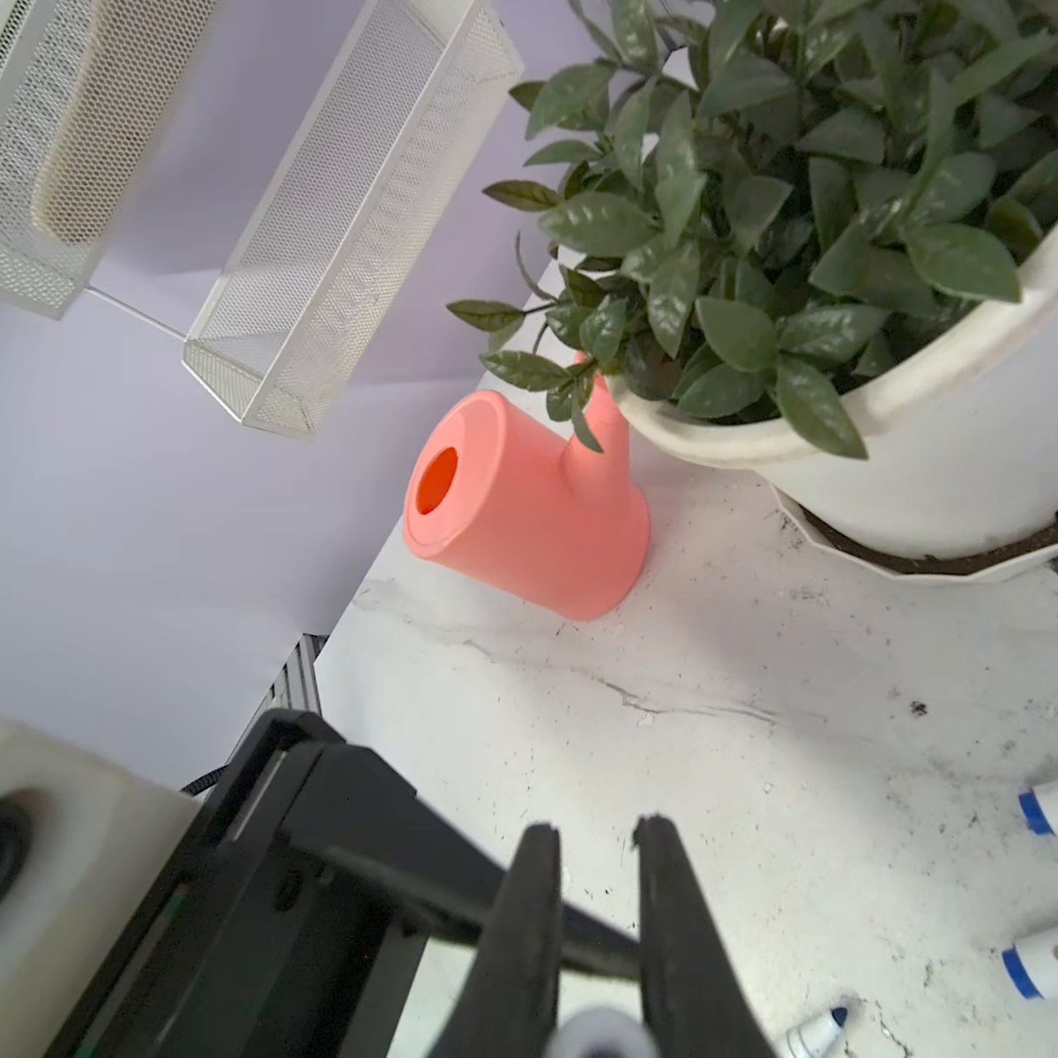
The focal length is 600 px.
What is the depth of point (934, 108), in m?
0.133
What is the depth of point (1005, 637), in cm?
22.4
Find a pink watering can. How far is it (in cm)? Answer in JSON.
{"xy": [525, 509], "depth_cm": 30.4}
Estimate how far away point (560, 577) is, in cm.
33.8
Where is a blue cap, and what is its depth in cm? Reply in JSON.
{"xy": [1012, 960], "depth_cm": 18.3}
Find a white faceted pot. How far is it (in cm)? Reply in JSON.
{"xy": [994, 424], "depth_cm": 16.3}
